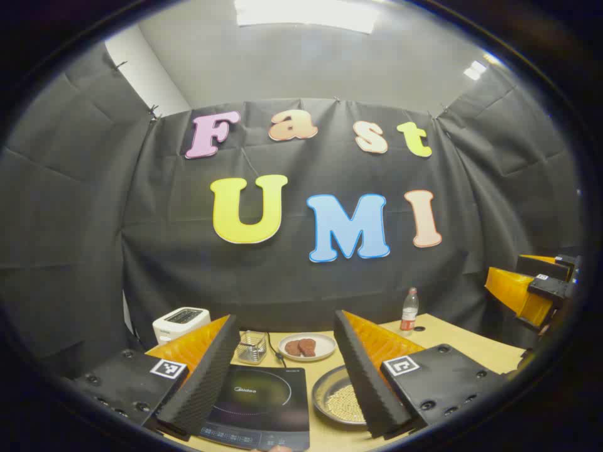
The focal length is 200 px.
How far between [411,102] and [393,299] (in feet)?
8.752

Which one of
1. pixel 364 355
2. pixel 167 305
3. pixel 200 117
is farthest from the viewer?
pixel 200 117

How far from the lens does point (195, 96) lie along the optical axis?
6.653 ft

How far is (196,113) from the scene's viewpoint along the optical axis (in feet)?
3.254

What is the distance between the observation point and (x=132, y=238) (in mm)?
764

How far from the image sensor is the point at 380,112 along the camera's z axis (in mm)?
1078

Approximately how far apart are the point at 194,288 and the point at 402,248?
1.015 meters

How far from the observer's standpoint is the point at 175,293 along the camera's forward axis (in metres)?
0.772

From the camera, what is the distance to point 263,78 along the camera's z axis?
73.87 inches

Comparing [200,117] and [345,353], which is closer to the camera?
[345,353]

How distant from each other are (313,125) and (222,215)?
74.2cm

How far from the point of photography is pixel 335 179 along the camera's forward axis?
950mm

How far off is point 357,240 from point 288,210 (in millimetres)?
353

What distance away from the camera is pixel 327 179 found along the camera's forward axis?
3.106 feet

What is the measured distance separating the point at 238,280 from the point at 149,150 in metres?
1.017

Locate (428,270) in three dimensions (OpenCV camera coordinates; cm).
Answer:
(67.0, 25.9, 88.2)

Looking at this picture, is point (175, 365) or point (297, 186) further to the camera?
point (297, 186)

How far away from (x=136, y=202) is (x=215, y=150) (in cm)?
54.1

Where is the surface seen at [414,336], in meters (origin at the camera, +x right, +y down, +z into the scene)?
(0.481, 0.505, 0.610)

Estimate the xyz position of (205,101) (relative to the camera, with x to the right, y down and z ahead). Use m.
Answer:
(-1.331, -2.094, 2.155)

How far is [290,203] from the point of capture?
0.907m

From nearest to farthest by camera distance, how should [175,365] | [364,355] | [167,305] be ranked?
[175,365] → [364,355] → [167,305]
